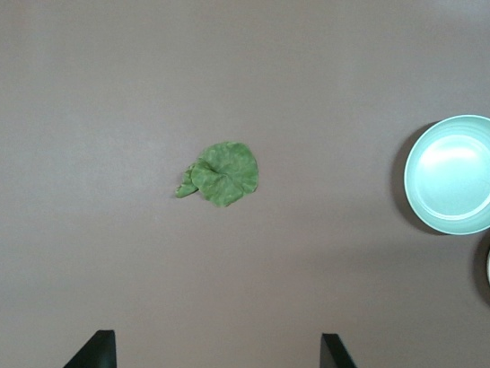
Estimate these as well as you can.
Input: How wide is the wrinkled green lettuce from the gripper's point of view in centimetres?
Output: about 11.7 cm
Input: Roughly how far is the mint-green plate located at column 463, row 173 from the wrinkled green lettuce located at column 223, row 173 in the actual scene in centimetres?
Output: about 41.4 cm
